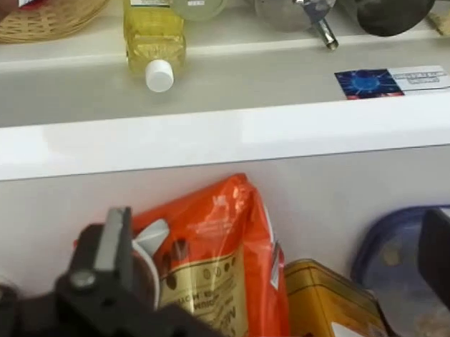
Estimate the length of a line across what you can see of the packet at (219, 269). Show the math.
Actual size ≈ 5.3 cm
Edges: (161, 290), (275, 249)
Size in pixels = √((275 − 161)² + (290 − 249)²) = 121 px
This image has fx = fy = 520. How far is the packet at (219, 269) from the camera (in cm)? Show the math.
Depth = focal length × actual size / size in pixels = 520 × 5.3 / 121 = 22.8 cm
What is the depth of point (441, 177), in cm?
27.6
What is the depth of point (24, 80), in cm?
63.4
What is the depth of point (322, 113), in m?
0.27
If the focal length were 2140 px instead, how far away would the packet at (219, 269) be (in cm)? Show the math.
Depth = focal length × actual size / size in pixels = 2140 × 5.3 / 121 = 93.7 cm
